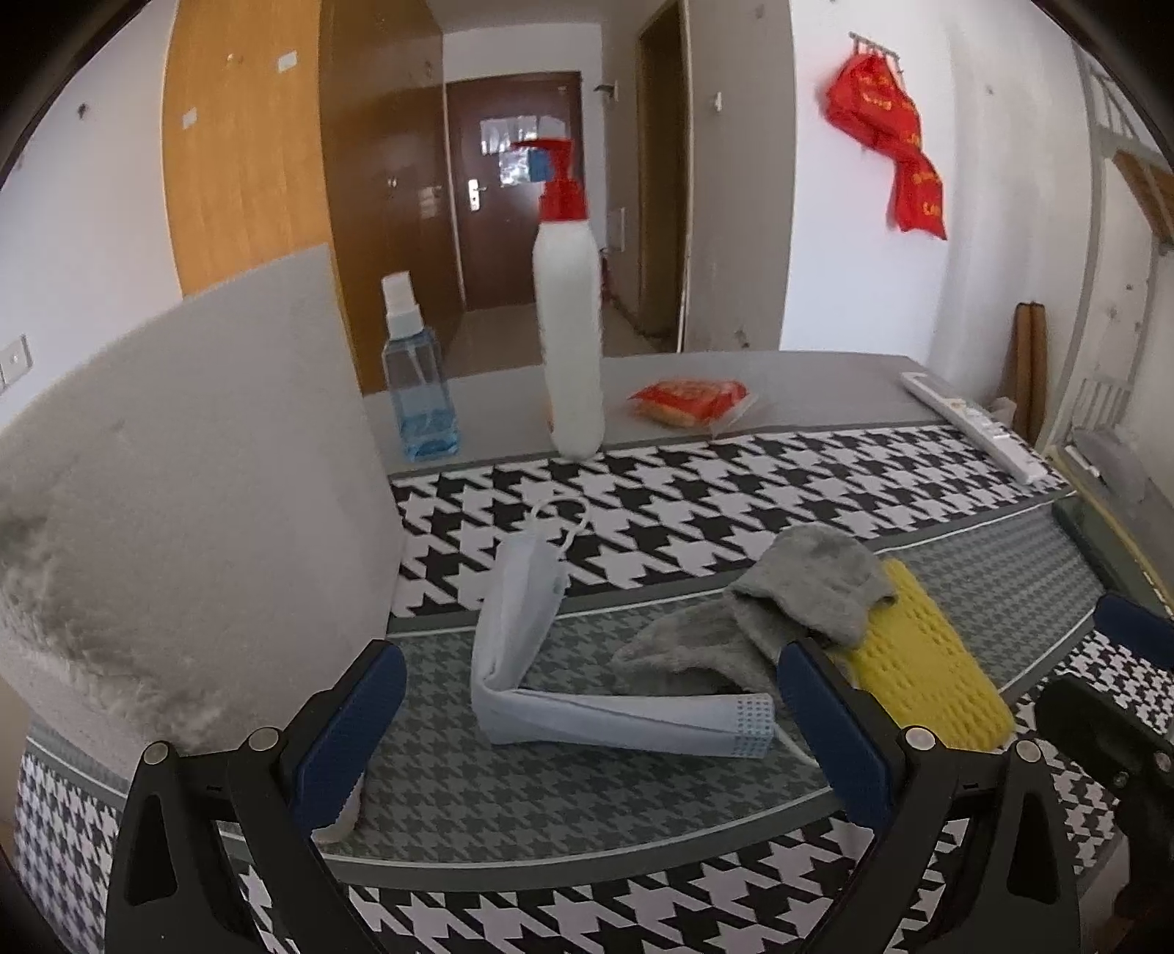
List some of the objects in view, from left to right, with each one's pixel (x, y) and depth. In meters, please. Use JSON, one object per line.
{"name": "blue spray bottle", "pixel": [417, 384], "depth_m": 0.271}
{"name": "white face mask", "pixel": [530, 577], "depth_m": 0.173}
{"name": "white pump bottle", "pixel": [566, 264], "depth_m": 0.216}
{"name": "red snack packet", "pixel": [675, 403], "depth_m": 0.310}
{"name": "gray cloth", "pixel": [819, 580], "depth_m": 0.164}
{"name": "yellow sponge", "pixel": [910, 657], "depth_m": 0.140}

